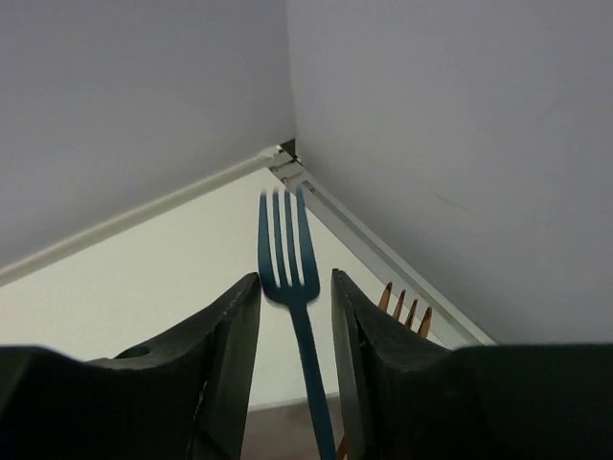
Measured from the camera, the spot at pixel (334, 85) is 41.4 centimetres away.
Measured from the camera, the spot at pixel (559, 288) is 28.6 centimetres away.
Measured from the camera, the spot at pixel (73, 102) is 36.4 centimetres away.
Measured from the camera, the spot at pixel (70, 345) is 34.4 centimetres away.
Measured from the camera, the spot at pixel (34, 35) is 31.7 centimetres away.
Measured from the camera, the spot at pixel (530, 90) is 24.0 centimetres away.
